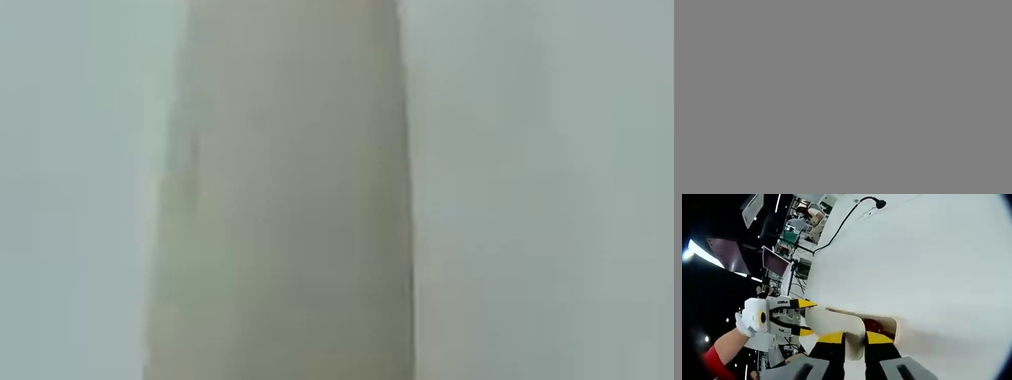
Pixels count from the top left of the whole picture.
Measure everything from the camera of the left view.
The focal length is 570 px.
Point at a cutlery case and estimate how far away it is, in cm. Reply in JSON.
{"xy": [278, 327], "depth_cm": 10.3}
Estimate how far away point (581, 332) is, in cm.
18.7
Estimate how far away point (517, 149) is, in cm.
21.8
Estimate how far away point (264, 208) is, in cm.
11.1
